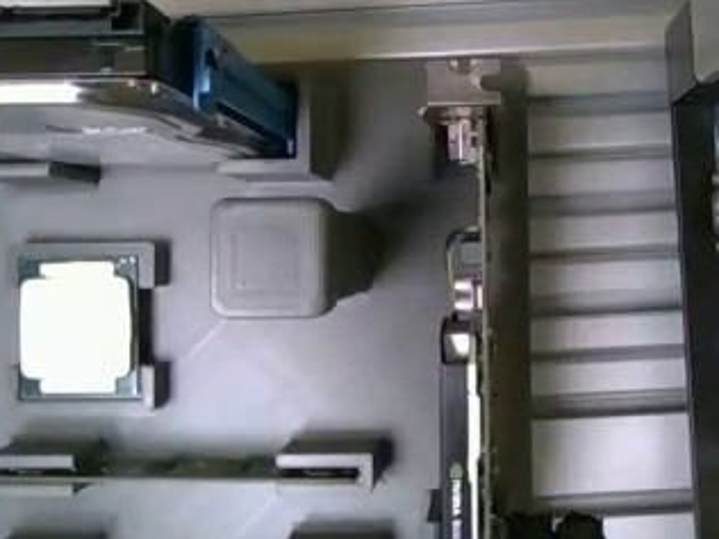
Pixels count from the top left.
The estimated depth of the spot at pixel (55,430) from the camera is thirty-eight centimetres.
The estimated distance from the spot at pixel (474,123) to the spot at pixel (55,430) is twenty-one centimetres.
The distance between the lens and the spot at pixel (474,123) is twenty-seven centimetres.
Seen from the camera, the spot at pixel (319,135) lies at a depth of thirty-four centimetres.
